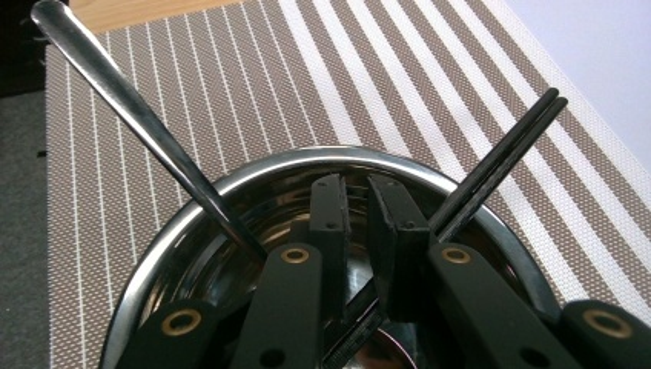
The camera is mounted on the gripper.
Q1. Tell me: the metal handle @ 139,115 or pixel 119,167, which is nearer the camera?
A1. the metal handle @ 139,115

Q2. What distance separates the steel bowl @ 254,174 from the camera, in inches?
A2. 4.6 in

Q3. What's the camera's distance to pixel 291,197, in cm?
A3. 11.0 cm

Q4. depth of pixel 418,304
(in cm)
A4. 7.8 cm

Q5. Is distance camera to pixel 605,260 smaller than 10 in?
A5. yes

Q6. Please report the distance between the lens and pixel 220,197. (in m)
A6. 0.113 m

